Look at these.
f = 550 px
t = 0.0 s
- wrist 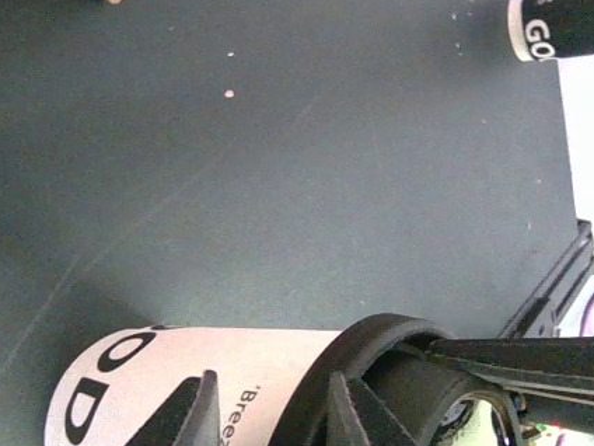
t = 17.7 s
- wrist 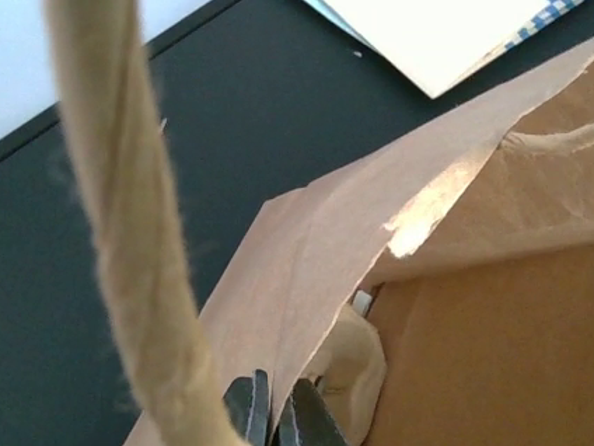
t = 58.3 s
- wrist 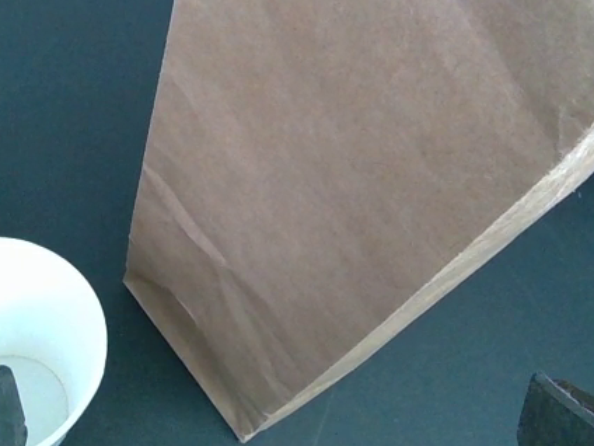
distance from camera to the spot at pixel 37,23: 42 centimetres
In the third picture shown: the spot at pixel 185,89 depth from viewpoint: 19 centimetres
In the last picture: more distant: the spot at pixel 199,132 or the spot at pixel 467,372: The spot at pixel 467,372
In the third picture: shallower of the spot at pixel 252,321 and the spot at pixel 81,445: The spot at pixel 252,321
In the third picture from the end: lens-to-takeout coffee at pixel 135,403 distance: 14 centimetres
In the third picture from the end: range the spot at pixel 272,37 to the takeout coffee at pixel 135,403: 18 centimetres
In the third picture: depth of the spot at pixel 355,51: 13 centimetres
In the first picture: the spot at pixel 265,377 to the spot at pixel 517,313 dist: 42 centimetres
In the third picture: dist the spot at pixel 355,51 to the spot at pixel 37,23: 38 centimetres
